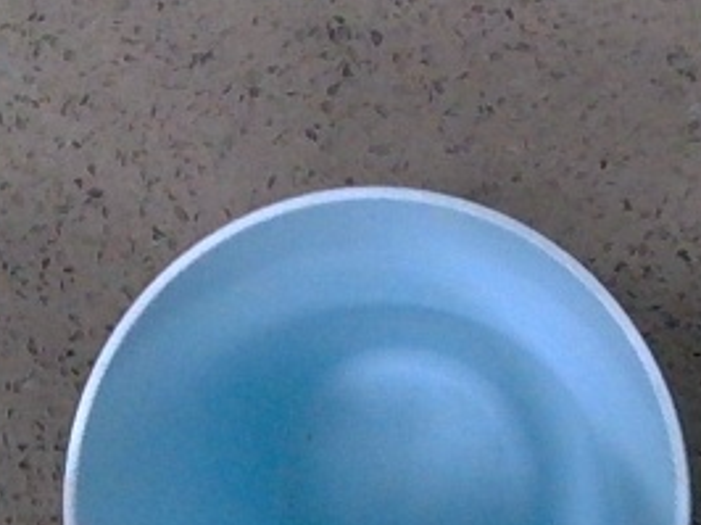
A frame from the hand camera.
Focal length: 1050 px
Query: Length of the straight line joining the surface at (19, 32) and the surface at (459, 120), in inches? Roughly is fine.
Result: 4 in
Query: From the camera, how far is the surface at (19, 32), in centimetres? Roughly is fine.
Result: 23 cm
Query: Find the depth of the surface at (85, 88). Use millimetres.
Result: 227 mm
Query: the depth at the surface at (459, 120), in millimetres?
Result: 220 mm
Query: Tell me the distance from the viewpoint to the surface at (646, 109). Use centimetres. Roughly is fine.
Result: 22 cm
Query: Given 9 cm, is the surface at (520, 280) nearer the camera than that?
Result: no
